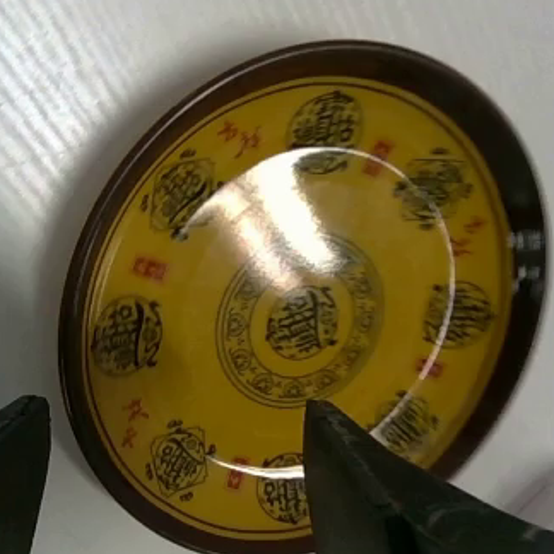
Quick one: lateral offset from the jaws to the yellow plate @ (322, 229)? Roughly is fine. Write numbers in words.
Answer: Four centimetres right.
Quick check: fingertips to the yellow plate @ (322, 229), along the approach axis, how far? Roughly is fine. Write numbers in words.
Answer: Six centimetres.
